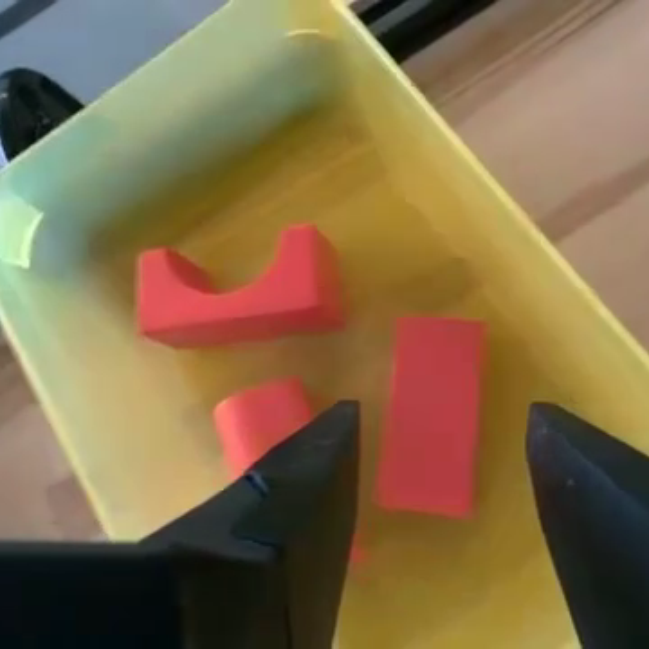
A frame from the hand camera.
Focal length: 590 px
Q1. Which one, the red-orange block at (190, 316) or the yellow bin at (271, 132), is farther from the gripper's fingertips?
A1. yellow bin

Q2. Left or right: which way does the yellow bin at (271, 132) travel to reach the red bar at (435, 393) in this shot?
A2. right

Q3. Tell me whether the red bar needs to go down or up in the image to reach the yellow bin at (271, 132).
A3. up

